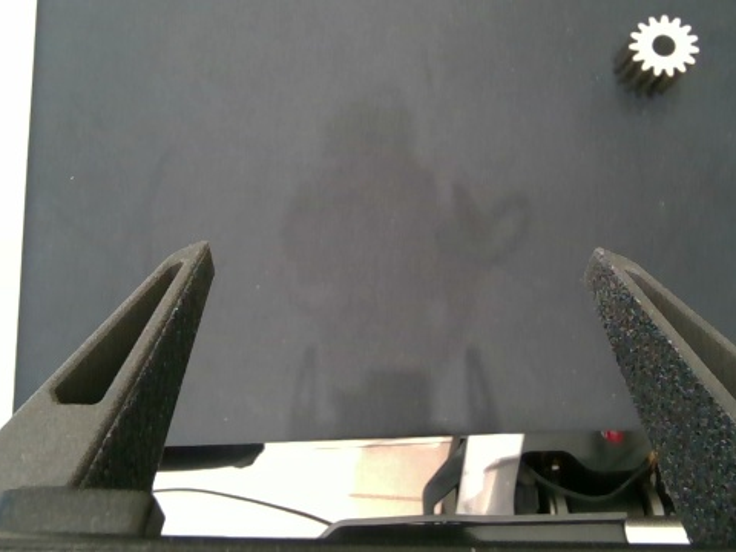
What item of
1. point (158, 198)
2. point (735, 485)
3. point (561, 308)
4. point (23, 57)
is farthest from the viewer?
point (23, 57)

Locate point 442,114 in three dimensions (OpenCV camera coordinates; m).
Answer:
(0.052, -0.114, 0.350)

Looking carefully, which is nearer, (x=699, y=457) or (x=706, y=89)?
(x=699, y=457)

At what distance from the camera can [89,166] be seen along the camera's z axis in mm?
356

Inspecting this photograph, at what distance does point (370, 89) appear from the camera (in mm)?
355

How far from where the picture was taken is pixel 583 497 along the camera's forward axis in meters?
0.810

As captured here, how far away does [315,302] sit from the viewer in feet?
1.104

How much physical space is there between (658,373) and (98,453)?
0.317 ft

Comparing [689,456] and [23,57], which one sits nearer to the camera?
[689,456]

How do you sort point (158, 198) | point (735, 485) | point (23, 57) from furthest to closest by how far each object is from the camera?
point (23, 57) → point (158, 198) → point (735, 485)

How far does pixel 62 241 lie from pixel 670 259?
0.419 m

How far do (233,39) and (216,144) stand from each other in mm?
83

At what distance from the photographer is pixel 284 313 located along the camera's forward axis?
13.24 inches

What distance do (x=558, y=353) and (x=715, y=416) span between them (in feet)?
0.843

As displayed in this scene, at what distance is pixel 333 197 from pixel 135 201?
0.465 ft

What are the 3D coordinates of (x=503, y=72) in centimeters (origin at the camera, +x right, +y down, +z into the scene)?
(9.6, -14.4, 35.2)

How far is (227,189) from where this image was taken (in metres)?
0.349

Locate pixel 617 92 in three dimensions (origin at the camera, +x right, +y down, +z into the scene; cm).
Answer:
(17.3, -12.7, 34.6)

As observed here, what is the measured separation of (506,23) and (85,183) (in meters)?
0.325

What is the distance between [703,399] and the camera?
0.269 feet

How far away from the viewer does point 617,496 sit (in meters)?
0.813

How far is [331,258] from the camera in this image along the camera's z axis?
0.340 m
